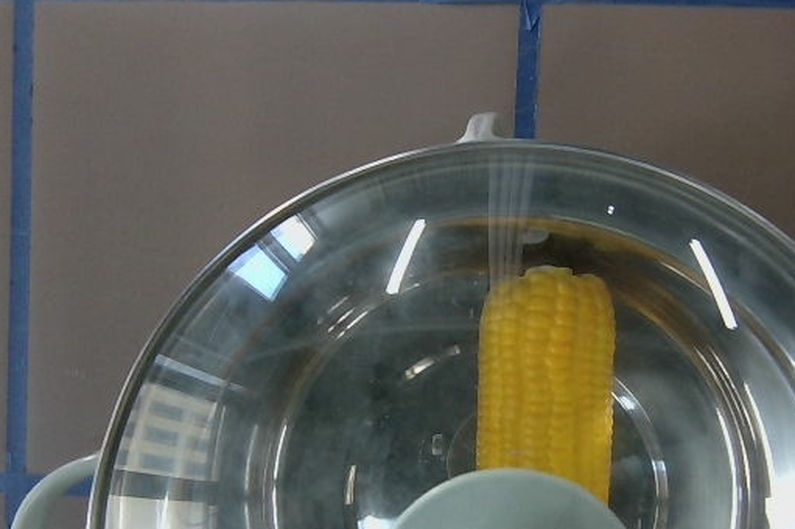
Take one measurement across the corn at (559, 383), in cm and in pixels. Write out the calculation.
True size ≈ 4.6 cm
Endpoints: (480, 382), (610, 385)
Size in the image = sqrt((610 - 480)^2 + (385 - 382)^2) = 130 px
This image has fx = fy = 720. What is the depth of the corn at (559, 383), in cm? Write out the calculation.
Depth = focal length * true size / size in the image = 720 * 4.6 / 130 = 25.5 cm
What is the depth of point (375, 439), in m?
0.29
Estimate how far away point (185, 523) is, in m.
0.23
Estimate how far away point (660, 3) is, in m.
0.33
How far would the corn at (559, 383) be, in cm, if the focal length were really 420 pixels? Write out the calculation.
Depth = focal length * true size / size in the image = 420 * 4.6 / 130 = 14.9 cm
